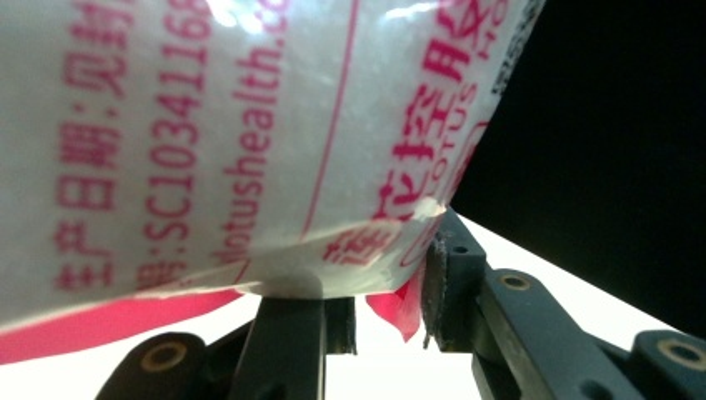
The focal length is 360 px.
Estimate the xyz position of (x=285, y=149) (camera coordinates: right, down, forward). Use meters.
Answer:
(-0.009, -0.007, 0.049)

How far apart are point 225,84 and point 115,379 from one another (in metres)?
0.047

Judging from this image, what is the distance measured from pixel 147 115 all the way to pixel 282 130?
16 millimetres

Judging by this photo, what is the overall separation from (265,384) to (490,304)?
0.045 meters

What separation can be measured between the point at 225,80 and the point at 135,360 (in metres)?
0.047

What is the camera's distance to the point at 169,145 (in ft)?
0.144

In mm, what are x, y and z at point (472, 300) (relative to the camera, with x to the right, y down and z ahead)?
(26, 22, 78)

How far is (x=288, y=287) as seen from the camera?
6.6 centimetres

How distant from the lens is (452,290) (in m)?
0.077

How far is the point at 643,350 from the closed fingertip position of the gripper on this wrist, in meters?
0.069

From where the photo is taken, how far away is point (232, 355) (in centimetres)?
6.6

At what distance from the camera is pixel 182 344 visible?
0.061 meters

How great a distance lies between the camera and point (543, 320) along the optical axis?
0.206ft

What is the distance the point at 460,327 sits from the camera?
8.1 cm

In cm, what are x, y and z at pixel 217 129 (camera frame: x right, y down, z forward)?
(-1.7, -0.9, 4.5)

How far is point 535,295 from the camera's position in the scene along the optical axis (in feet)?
0.228

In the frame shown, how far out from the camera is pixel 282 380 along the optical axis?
0.169 feet
